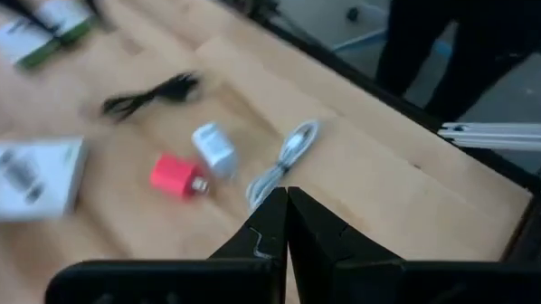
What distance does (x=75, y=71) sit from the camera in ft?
1.284

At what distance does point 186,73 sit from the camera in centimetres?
37.2

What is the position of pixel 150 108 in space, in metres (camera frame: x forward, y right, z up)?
(0.363, -0.150, 0.055)

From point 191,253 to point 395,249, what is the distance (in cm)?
19.9

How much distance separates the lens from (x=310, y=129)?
12.87 inches

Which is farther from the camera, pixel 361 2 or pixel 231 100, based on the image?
pixel 361 2

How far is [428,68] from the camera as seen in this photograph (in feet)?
3.948

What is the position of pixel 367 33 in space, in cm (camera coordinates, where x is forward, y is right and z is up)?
(136.3, 45.1, 55.3)

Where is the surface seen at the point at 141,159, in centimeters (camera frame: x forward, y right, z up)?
(33.0, -14.7, -0.9)

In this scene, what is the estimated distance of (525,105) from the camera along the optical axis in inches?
46.14

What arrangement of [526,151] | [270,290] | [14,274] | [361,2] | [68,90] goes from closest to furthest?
[270,290] < [14,274] < [526,151] < [68,90] < [361,2]

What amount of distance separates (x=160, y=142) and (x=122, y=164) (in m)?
0.048

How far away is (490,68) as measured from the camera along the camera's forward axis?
2.160 feet

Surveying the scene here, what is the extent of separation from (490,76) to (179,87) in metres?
0.706

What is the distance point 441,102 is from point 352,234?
34.99 inches

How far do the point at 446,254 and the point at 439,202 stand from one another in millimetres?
53

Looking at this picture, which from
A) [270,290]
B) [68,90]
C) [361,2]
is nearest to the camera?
[270,290]

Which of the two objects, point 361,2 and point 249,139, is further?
point 361,2

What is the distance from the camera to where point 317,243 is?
2.65 inches

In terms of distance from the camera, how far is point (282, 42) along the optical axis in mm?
413

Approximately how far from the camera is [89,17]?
430mm

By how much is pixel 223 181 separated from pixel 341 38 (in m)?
1.234

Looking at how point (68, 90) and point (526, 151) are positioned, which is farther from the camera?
point (68, 90)
